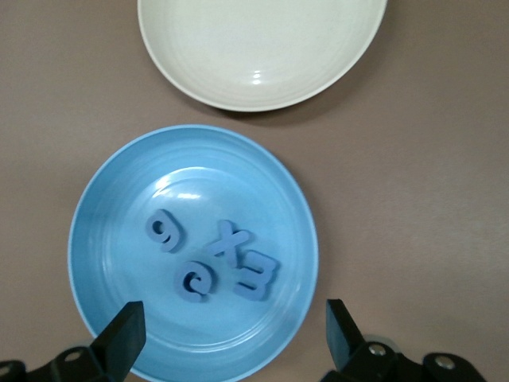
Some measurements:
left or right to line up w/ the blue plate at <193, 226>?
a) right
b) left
b
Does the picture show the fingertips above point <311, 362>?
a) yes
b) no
a
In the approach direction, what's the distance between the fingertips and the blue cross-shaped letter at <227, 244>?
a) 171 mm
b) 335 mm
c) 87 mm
c
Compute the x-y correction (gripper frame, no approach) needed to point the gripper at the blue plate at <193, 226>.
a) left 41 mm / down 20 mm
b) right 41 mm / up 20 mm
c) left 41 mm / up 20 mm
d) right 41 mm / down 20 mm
c
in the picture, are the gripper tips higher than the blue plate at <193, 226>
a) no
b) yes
a
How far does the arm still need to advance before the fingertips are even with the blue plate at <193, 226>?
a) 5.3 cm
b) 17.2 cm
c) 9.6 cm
c
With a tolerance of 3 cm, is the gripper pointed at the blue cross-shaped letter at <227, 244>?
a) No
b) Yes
b
